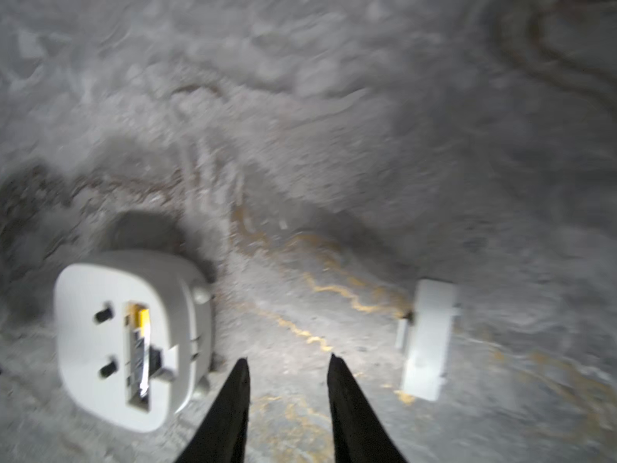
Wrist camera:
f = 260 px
[request] Between the spot at pixel <482, 44> and the black battery at <140, 352>, how far is it?
[reply] 22.4 cm
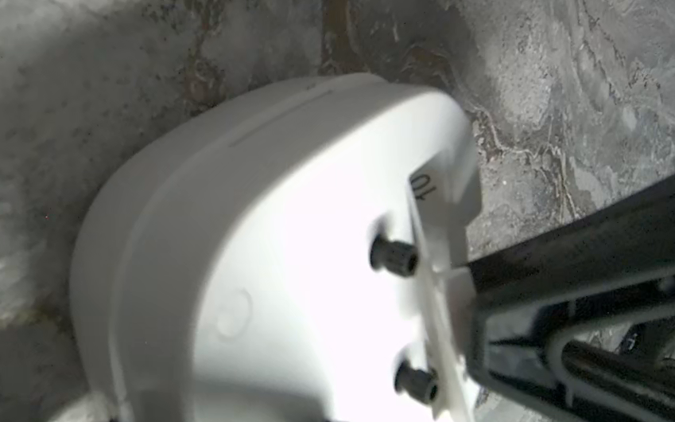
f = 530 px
[request] Between the spot at pixel <208, 216> and the alarm at <249, 317>, how far is it?
[reply] 1.5 cm
